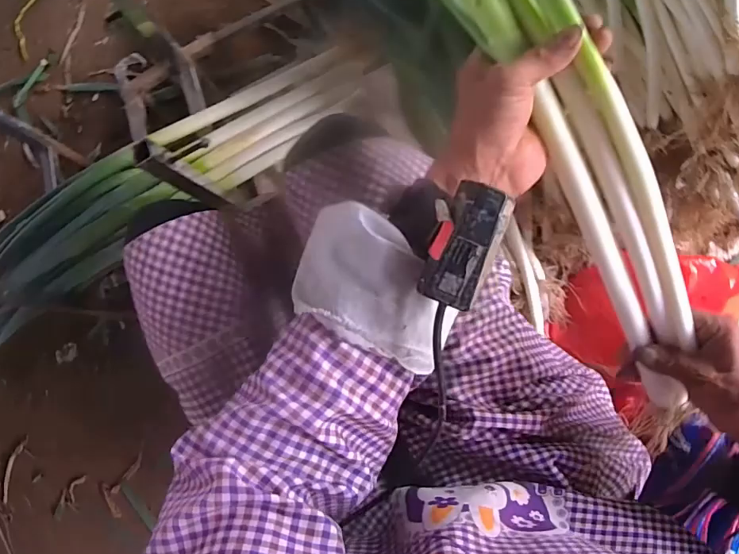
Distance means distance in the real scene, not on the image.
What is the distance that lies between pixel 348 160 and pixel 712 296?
2.122 ft

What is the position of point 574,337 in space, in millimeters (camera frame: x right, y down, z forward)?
(367, 121, 832)

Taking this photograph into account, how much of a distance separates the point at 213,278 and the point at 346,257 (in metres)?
0.16

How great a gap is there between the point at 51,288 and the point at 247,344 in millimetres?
498

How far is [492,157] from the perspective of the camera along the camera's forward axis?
0.29 metres

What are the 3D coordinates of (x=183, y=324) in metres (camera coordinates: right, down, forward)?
(-0.156, 0.044, 0.390)

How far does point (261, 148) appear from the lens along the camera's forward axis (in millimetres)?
684

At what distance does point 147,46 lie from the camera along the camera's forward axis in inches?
27.68

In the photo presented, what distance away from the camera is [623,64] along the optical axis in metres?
0.55

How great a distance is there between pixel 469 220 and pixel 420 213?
0.162ft

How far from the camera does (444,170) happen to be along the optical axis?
0.30 m

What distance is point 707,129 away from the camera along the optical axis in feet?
1.60

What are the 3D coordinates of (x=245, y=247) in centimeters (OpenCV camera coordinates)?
(-12.3, -2.6, 47.3)

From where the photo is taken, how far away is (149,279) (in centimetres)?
38.6

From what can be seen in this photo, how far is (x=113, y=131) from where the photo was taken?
1068 mm

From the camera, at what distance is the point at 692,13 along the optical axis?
1.493ft

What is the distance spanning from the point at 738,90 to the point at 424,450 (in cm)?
53.6
